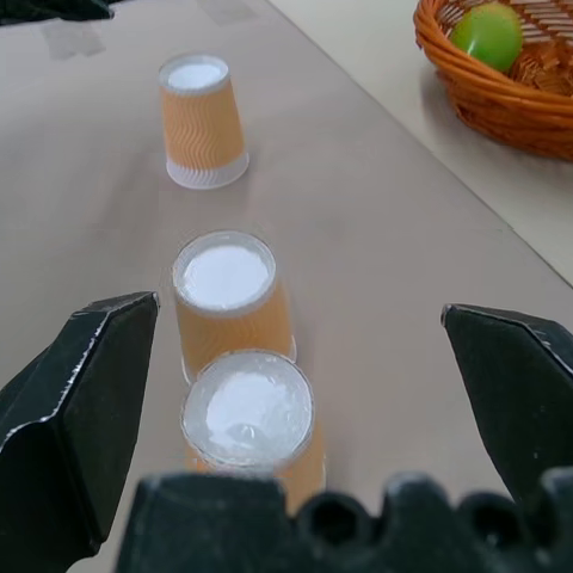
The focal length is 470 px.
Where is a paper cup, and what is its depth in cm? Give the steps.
Location: (208, 158)
Edges: (197, 55), (210, 188)
Apparent span = √((210 - 197)² + (188 - 55)²) = 134 px
Actual span ≈ 10.2 cm
Distance = focal length × actual span / apparent span = 470 × 10.2 / 134 = 35.8 cm
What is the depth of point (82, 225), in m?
0.367
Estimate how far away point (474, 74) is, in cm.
36.4
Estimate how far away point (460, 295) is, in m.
0.320
